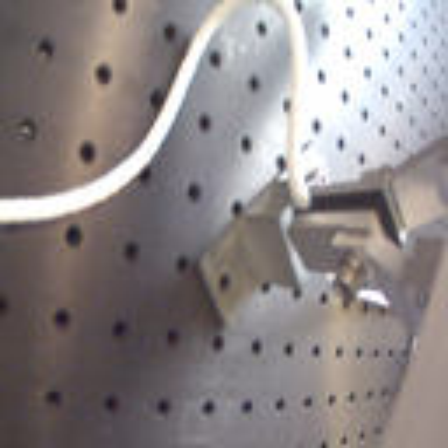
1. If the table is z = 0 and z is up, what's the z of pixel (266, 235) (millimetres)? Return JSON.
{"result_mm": 17}
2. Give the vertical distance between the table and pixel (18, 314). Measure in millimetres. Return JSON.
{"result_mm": 0}
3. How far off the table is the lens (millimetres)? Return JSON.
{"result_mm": 139}
